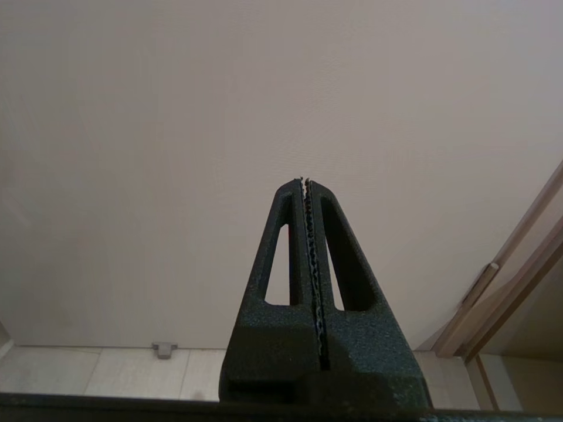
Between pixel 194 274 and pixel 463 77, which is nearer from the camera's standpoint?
pixel 463 77

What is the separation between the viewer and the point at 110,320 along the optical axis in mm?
517

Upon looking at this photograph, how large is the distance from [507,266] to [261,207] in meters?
0.348

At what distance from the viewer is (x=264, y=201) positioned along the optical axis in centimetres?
39.5

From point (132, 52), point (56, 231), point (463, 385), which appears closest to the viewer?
point (132, 52)

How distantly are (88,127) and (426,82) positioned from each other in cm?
29.2

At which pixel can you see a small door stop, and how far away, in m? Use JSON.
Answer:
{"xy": [164, 349], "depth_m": 0.573}

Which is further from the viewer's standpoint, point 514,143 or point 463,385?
point 463,385

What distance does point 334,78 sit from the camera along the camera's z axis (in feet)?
1.028

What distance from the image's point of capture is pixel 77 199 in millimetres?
369

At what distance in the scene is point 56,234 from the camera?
0.396 m

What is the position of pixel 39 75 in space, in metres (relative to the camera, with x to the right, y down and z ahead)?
(-0.191, -0.106, 0.286)

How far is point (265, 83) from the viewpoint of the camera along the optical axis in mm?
310

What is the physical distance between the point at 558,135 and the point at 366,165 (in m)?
0.190

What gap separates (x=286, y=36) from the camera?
0.941ft

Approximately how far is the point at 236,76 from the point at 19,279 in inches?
14.50

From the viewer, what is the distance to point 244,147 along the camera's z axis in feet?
1.145

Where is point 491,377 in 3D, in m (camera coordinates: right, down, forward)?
(0.354, 0.281, 0.651)
